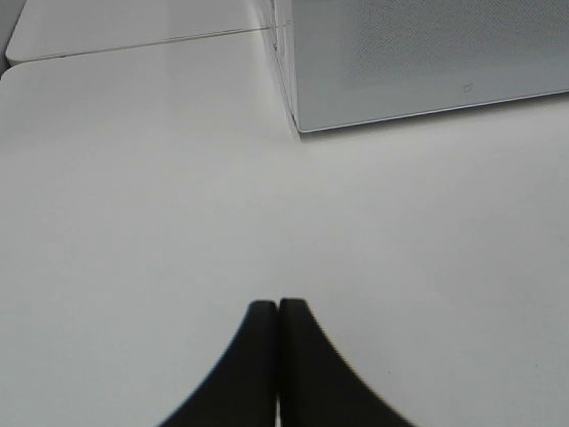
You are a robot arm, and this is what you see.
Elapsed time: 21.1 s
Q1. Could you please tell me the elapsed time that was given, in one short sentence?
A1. The elapsed time given is 21.1 s.

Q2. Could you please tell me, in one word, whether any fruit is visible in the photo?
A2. No

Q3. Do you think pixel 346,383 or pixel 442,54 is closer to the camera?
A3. Pixel 346,383, by the look of it.

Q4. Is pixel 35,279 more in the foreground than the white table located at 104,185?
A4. Yes.

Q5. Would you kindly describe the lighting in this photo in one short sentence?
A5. The lighting is soft and fairly even, with no harsh shadows.

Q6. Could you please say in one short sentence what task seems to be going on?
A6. No clear task can be made out, as the dark gripper is simply over a bare pale surface.

